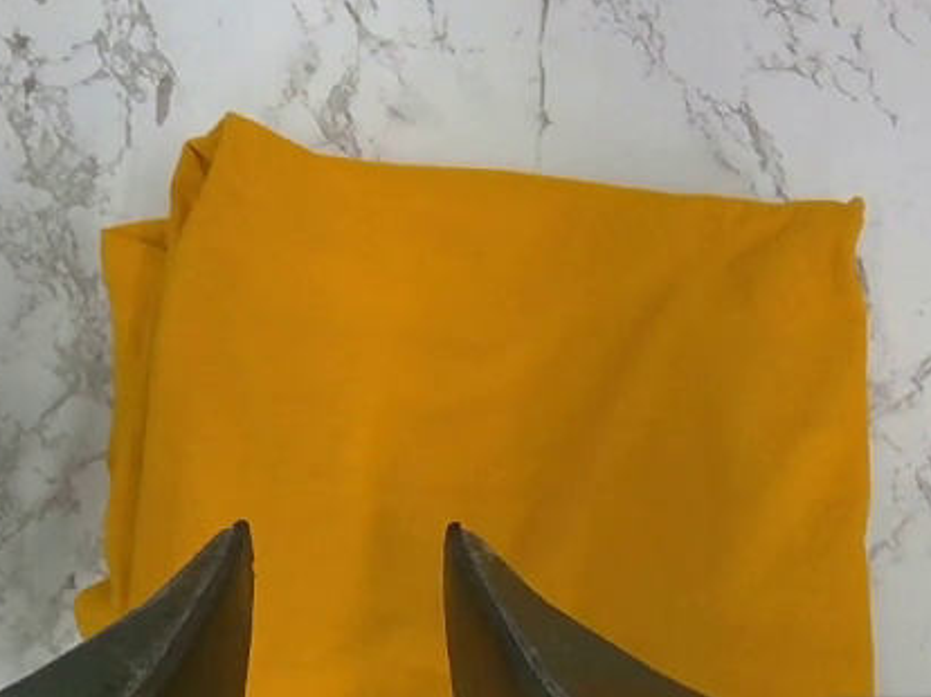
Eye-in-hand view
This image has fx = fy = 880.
Only counting the approach direction, the cloth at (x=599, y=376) is forward of the fingertip plane by 105 millimetres.
The left/right displacement of the cloth relative to the tool tip is 76 millimetres to the right.
